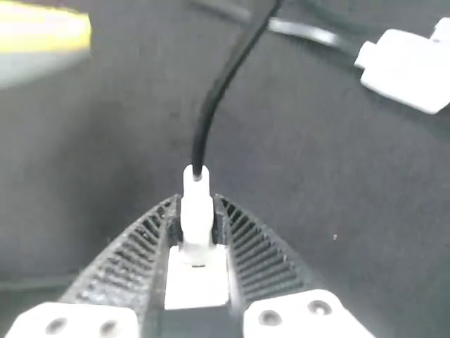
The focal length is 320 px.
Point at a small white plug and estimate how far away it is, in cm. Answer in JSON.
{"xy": [197, 205], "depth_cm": 12.2}
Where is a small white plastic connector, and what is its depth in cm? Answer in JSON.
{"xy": [405, 66], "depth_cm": 18.3}
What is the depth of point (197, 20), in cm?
22.6
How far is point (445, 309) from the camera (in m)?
0.154
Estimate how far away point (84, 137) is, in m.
0.199
